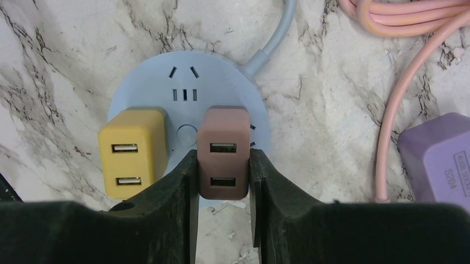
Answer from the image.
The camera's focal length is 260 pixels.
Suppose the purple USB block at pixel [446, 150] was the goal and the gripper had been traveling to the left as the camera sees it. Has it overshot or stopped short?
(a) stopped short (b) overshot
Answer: b
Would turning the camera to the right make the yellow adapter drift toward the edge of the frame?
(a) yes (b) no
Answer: a
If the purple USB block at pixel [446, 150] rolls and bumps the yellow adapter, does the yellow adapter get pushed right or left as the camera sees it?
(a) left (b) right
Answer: a
